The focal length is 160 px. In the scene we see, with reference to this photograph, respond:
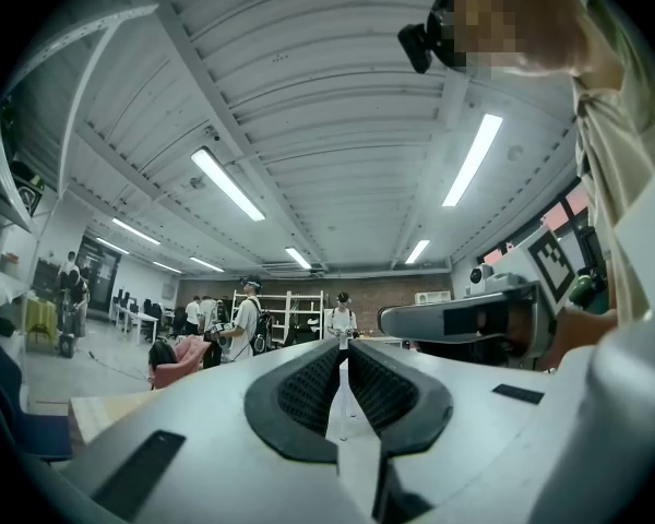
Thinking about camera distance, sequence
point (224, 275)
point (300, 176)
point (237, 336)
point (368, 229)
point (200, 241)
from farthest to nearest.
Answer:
point (224, 275), point (200, 241), point (368, 229), point (300, 176), point (237, 336)

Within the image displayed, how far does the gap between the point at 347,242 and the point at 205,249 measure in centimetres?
403.0

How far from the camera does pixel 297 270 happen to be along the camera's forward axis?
506.6cm

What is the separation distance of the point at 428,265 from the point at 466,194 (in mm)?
3035

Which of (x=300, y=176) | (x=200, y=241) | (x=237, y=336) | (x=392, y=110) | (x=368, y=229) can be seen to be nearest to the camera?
(x=392, y=110)

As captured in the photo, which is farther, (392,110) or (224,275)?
(224,275)

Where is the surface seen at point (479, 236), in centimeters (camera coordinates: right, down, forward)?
(344.0, -58.2, 286.4)

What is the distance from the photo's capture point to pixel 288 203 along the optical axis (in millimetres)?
2463

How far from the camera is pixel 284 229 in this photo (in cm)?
321.5

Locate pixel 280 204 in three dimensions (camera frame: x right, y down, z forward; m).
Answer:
(-0.670, -0.800, 2.211)

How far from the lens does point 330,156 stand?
5.449 feet

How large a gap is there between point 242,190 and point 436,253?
4.587m

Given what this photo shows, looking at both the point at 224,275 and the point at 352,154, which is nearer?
the point at 352,154

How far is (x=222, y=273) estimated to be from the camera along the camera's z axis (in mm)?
5587

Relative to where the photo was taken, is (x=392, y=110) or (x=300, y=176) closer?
(x=392, y=110)

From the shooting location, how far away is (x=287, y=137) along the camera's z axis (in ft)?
4.749

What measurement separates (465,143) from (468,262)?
11.646 feet

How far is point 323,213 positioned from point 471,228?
10.078ft

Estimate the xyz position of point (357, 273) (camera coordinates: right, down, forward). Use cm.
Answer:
(90.0, 34.7, 488.6)

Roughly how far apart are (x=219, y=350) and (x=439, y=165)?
4.357 m

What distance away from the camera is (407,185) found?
76.24 inches

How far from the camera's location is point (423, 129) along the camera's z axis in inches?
41.30

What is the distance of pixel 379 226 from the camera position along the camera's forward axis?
2.953m
